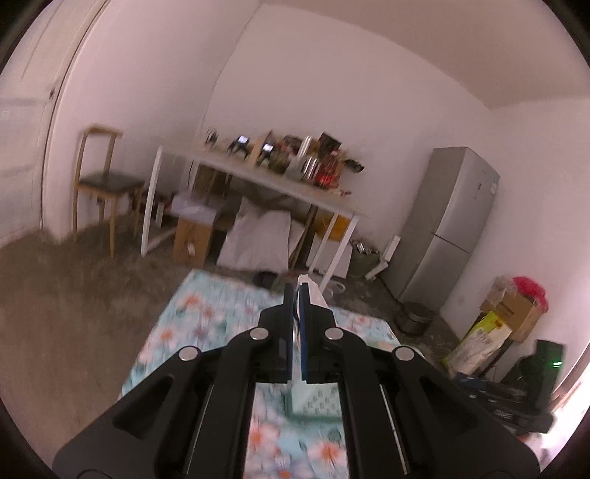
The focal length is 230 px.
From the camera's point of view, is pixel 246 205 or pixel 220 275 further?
pixel 246 205

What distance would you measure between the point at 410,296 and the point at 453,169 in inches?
50.12

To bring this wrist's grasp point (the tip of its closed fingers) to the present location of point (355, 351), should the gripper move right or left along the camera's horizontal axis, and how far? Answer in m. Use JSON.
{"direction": "right", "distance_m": 0.019}

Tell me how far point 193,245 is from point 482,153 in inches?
129.68

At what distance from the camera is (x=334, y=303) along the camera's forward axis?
1.61 metres

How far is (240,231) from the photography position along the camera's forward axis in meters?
1.44

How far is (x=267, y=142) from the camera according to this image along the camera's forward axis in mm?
1840

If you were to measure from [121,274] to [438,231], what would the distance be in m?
2.36

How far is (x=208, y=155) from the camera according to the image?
1013 mm

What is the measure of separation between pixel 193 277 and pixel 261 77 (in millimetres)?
2321

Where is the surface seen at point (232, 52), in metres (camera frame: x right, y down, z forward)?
(-0.731, -2.095, 1.897)

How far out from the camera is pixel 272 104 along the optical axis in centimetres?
205.0

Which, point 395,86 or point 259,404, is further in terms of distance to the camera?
point 395,86

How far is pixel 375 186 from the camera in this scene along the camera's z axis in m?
2.22

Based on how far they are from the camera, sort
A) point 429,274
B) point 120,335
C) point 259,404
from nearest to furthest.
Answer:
point 259,404 → point 120,335 → point 429,274

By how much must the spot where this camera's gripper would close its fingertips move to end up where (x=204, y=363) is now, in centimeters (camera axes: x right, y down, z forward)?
(-3.1, 0.8, -6.8)

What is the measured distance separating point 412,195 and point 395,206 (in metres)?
0.24

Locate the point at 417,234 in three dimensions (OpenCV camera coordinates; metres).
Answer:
(1.193, -0.009, 2.008)

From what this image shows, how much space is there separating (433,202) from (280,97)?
1857 mm

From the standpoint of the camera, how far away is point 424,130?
204.1 centimetres

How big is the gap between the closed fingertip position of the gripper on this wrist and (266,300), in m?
0.39

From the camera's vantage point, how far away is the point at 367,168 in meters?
2.18

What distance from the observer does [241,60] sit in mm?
1923

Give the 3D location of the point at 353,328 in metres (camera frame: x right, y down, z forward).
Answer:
(0.137, 0.224, 0.501)

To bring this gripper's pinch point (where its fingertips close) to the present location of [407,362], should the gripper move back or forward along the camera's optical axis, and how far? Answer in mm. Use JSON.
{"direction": "back", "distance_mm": 73}

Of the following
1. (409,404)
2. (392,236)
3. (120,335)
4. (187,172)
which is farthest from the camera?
(392,236)

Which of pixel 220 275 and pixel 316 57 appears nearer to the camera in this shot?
pixel 220 275
